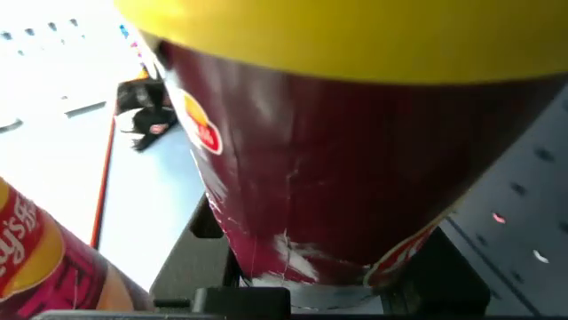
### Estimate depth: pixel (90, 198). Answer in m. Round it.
0.35 meters

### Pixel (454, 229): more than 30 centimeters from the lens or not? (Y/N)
N

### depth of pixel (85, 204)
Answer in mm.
347 millimeters

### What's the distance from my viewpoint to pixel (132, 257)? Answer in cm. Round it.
30 centimeters

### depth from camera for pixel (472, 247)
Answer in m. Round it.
0.21 meters

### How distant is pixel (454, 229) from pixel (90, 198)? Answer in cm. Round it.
39 centimeters

